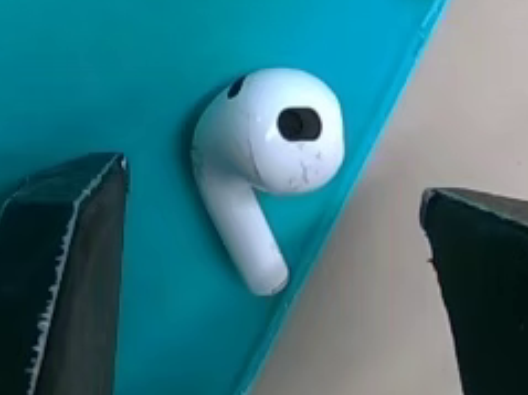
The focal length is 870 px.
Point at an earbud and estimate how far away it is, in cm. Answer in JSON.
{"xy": [270, 129], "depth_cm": 9.8}
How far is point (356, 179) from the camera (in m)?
0.117
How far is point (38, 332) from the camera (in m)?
0.064
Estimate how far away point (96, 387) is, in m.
0.078
